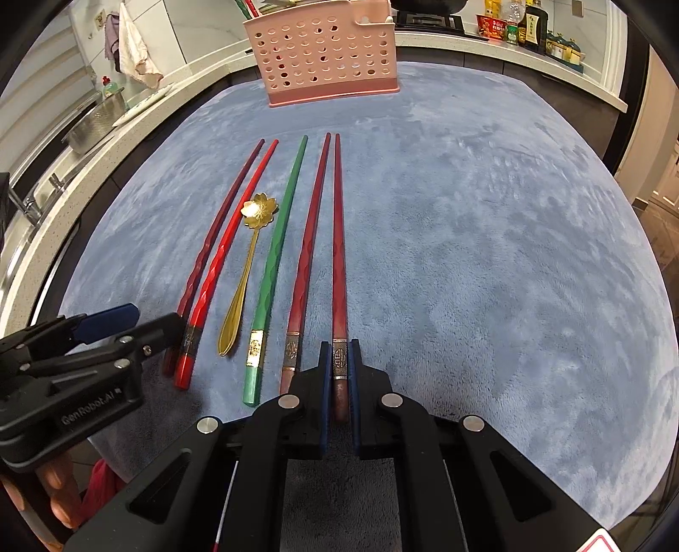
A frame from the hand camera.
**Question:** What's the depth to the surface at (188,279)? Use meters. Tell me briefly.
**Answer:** 0.167 m, roughly.

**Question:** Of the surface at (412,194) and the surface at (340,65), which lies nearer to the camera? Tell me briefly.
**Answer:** Should be the surface at (412,194).

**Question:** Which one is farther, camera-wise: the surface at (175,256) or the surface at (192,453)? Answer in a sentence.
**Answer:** It's the surface at (175,256).

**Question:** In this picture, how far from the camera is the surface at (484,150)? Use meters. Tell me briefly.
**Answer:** About 0.192 m.

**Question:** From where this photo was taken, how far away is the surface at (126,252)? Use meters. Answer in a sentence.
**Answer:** Its depth is about 0.203 m.

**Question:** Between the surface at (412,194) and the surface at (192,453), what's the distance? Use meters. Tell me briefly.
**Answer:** Roughly 0.186 m in a straight line.

